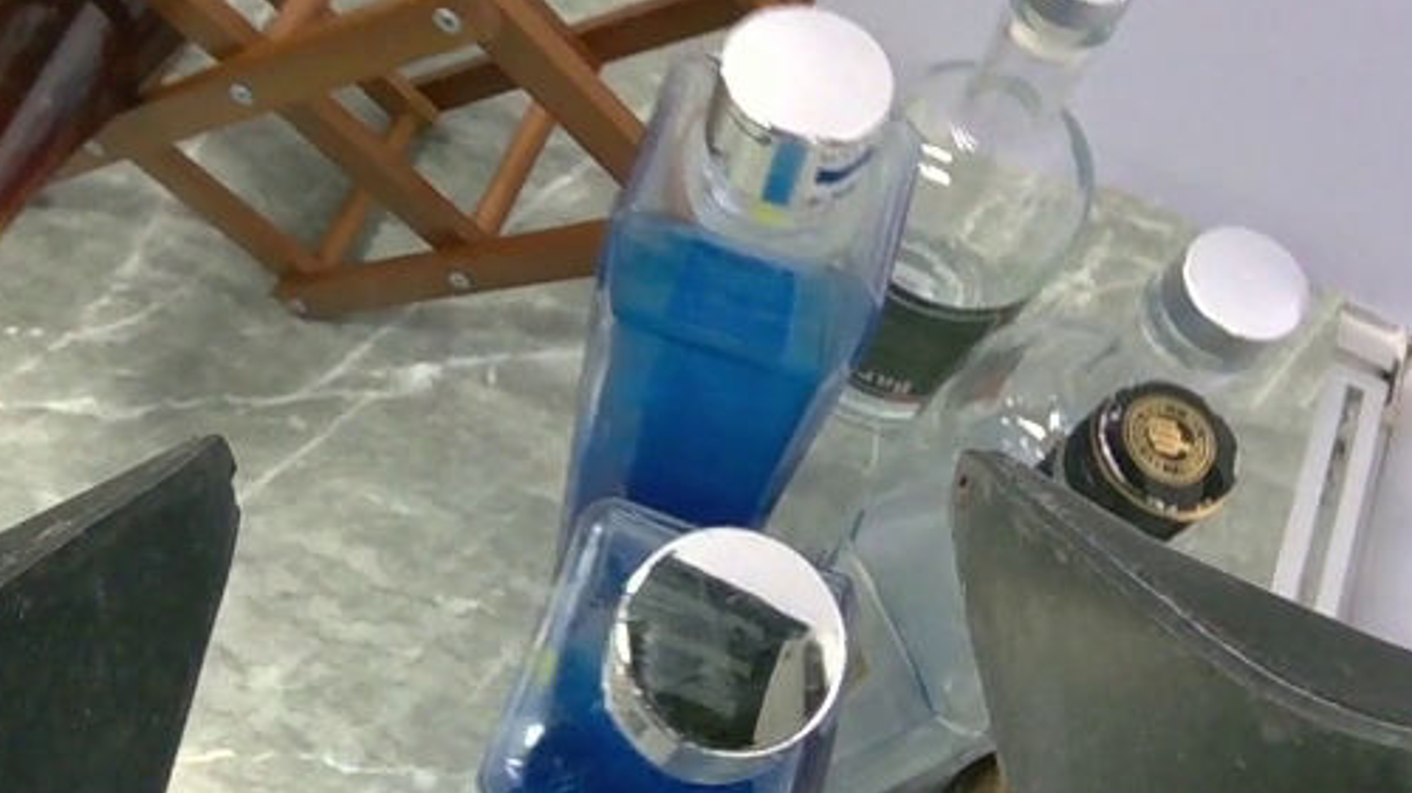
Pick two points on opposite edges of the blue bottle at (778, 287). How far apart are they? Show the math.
True span ~ 5.9 cm
Edge pixels: (607, 242), (877, 314)
Apparent span = sqrt((877 - 607)**2 + (314 - 242)**2) = 279 px
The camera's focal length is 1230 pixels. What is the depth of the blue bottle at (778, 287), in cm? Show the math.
Distance = focal length * true span / apparent span = 1230 * 5.9 / 279 = 26.0 cm
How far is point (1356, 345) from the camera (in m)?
0.61
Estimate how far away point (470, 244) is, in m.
0.46
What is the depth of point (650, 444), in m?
0.32
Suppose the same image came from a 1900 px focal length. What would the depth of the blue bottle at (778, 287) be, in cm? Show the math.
Distance = focal length * true span / apparent span = 1900 * 5.9 / 279 = 40.2 cm
